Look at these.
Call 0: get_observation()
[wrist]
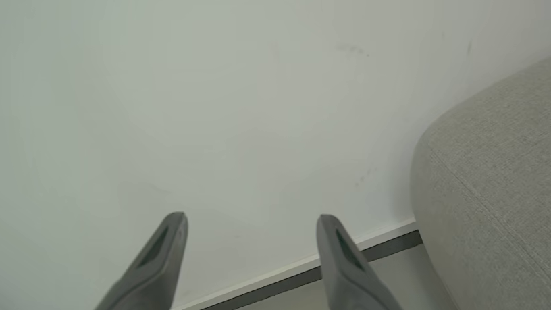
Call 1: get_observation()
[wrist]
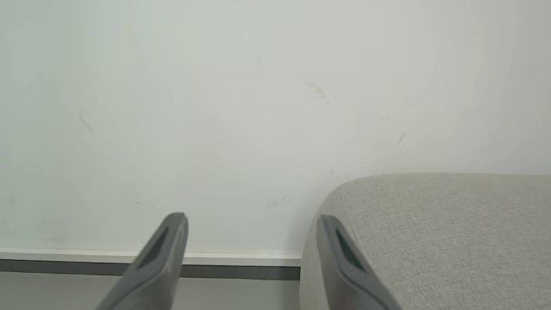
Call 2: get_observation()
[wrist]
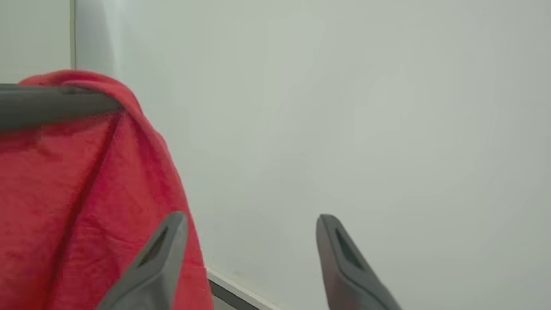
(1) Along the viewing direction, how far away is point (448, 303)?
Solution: approximately 0.550 metres
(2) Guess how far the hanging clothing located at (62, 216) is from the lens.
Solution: approximately 0.135 metres
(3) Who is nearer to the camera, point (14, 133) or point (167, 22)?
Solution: point (14, 133)
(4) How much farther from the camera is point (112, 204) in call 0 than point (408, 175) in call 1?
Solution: 0.158 metres
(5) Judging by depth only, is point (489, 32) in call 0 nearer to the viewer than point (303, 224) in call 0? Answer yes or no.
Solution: yes
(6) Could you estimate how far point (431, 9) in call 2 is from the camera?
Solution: approximately 0.523 metres
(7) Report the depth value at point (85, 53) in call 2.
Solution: approximately 0.986 metres
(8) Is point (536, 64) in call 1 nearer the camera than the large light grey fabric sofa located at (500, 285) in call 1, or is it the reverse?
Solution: the large light grey fabric sofa located at (500, 285) in call 1
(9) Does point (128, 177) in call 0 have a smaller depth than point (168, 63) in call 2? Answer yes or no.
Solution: yes
